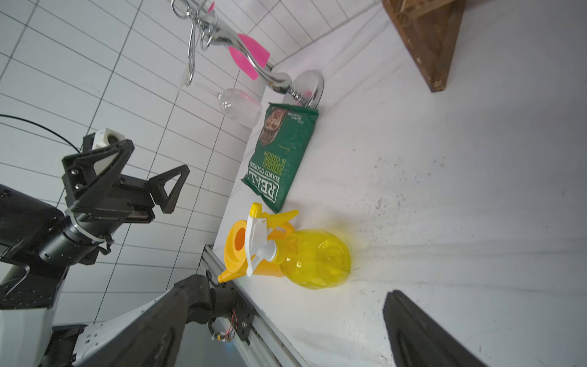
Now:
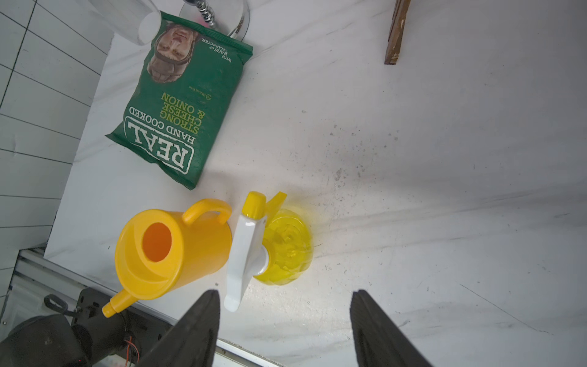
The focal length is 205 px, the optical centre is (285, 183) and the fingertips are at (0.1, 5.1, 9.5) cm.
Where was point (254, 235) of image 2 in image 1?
[254, 227]
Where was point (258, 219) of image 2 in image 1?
[256, 218]
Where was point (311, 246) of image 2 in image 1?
[350, 269]
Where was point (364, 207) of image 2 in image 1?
[402, 237]
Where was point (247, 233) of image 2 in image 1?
[249, 225]
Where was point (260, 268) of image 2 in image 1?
[270, 254]
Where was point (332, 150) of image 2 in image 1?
[375, 181]
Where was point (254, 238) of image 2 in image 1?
[254, 229]
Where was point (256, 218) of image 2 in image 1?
[255, 217]
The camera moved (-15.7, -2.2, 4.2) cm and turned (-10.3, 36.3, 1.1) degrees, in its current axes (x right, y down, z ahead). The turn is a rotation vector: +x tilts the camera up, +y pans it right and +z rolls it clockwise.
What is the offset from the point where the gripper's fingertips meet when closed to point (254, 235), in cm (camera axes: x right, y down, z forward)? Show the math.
In image 1: (254, 227)
Lens distortion: small
Corrected for the turn = (254, 227) rotated by (10.3, -36.3, -1.1) degrees = (85, 200)
Disparity in x = 85 - 254 = -169 px
Pixels from centre = 85 - 285 = -200 px
Depth = (focal length · move right - pixels from centre · move ahead) / disparity = (205 · (-15.7) - (-200) · 4.2) / (-169) = (-3218.5 - (-840)) / (-169) = -2378.5 / (-169) = 14.1 cm
Right of the camera ≈ -2.1 cm
Down from the camera ≈ 3.3 cm
From the fingertips = (right, down, depth) - fingertips = (-2.1, 3.3, 14.1) - (0.1, 5.1, 9.5) = (-2.2, -1.8, 4.6) cm
Would closing now pinch that exact spot? no
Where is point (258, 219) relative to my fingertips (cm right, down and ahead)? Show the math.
In image 1: (256, 218)
Lens distortion: small
Corrected for the turn = (256, 218) rotated by (10.3, -36.3, -1.1) degrees = (87, 188)
Disparity in x = 87 - 258 = -171 px
Pixels from centre = 87 - 285 = -198 px
Depth = (focal length · move right - pixels from centre · move ahead) / disparity = (205 · (-15.7) - (-198) · 4.2) / (-171) = (-3218.5 - (-831.6)) / (-171) = -2386.9 / (-171) = 14.0 cm
Right of the camera ≈ -1.8 cm
Down from the camera ≈ 2.3 cm
From the fingertips = (right, down, depth) - fingertips = (-1.8, 2.3, 14.0) - (0.1, 5.1, 9.5) = (-1.9, -2.8, 4.5) cm
Would closing now pinch that exact spot? no
